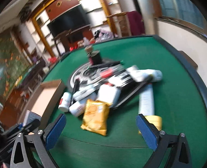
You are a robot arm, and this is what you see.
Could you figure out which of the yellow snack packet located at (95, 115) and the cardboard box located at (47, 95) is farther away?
I think the cardboard box.
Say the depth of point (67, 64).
The camera is 535 mm from point (67, 64).
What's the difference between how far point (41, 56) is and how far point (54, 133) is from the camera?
The gap is 2552 mm.
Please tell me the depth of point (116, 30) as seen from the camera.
Maybe 1822 mm.
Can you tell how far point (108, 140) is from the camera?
155 mm.
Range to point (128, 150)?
Around 125 mm.
